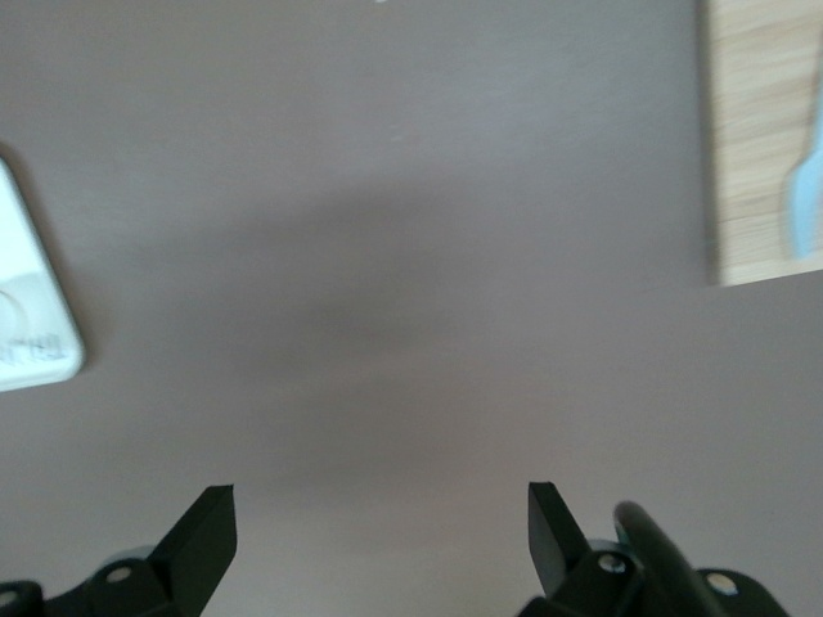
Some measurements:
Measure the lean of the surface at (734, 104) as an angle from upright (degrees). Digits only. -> 89
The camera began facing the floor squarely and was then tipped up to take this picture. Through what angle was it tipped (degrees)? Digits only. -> 18
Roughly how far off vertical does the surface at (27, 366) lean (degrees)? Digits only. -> 89
